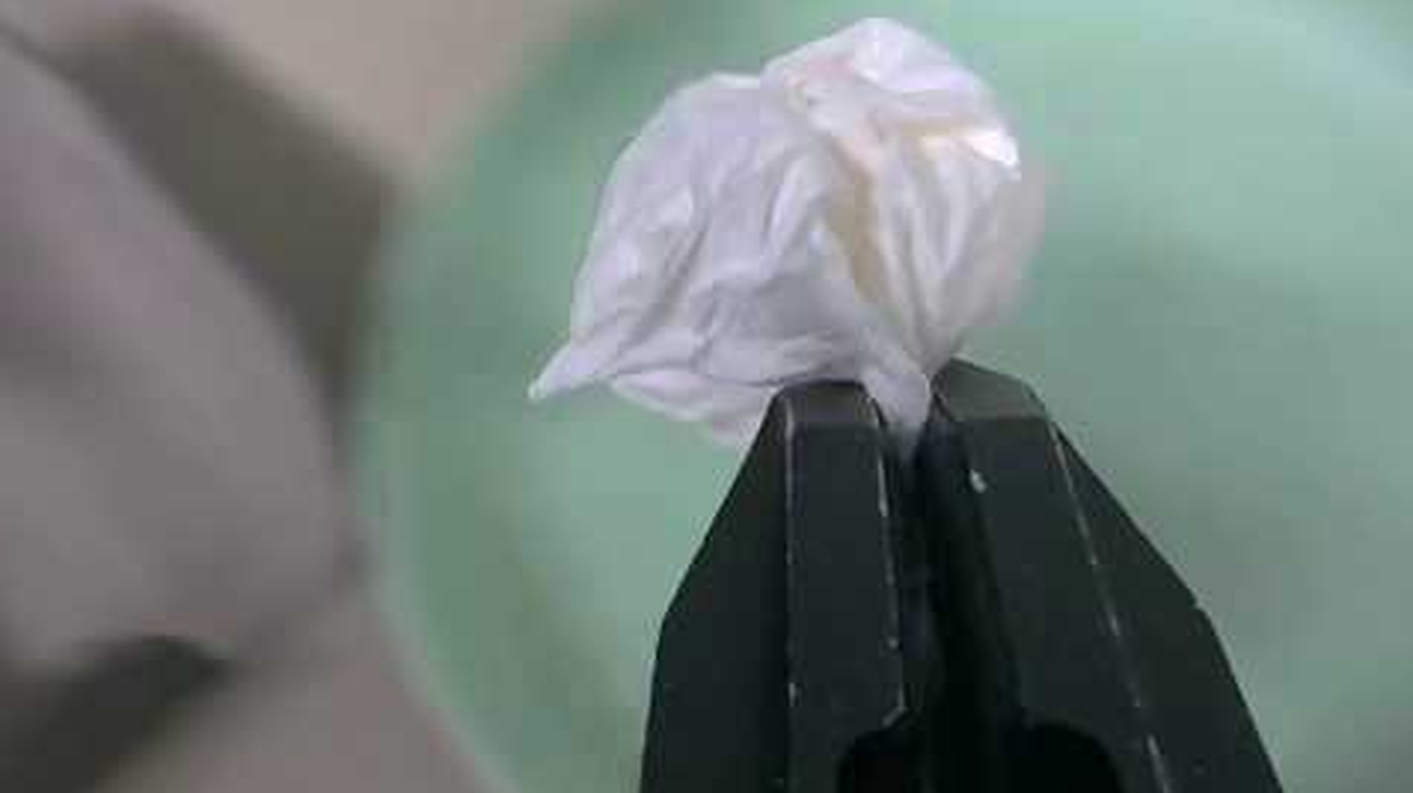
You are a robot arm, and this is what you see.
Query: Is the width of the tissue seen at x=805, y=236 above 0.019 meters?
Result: Yep
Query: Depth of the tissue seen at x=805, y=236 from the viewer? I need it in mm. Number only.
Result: 94
